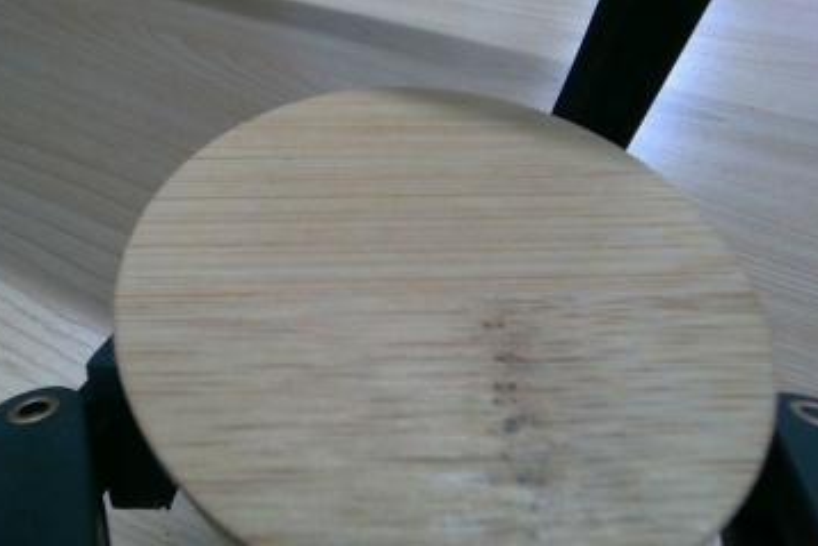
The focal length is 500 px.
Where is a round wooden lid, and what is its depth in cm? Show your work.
Position in the image: (444, 357)
Endpoints: (117, 317), (762, 317)
Size in the image = 762 - 117 = 645 px
Actual size ≈ 6.4 cm
Depth = focal length * actual size / size in the image = 500 * 6.4 / 645 = 5.0 cm
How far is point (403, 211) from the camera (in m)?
0.06
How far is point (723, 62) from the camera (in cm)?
25.0
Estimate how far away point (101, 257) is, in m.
0.16
